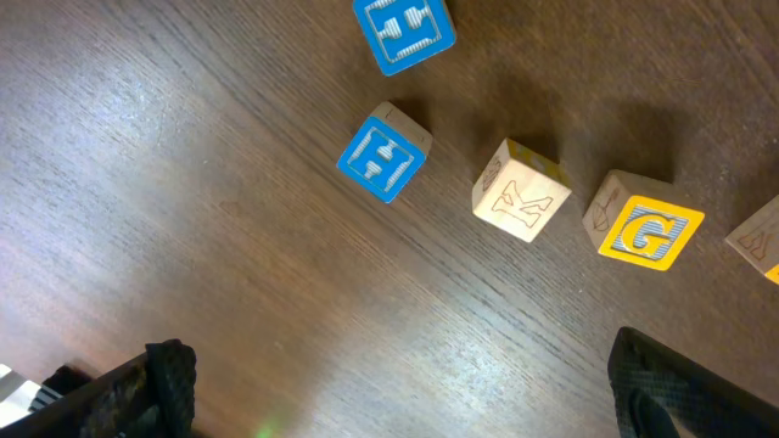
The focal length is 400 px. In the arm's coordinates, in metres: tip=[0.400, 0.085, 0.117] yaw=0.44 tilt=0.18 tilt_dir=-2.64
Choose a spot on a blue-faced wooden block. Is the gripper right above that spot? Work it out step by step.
Blue-faced wooden block: at (385, 156)
Where the gripper would land: (432, 179)
Gap right in the image ≈ -0.018 m
Gap up in the image ≈ 0.021 m
Image right, in the arm's axes = (cos(yaw), sin(yaw)) = (cos(0.44), sin(0.44)) = (0.905, 0.426)
Image up, in the arm's axes = (-sin(yaw), cos(yaw)) = (-0.426, 0.905)
Move = gap right · image right + gap up · image up = -0.018 · (0.905, 0.426) + 0.021 · (-0.426, 0.905) = (-0.025, 0.011) m
Target = tip + move = (0.400, 0.085) + (-0.025, 0.011) = (0.375, 0.096) m
Distance to move = √((-0.025)² + 0.011²) = 0.027 m
Lined up (within 0.02 m)? 0.027 ≥ 0.02, so no
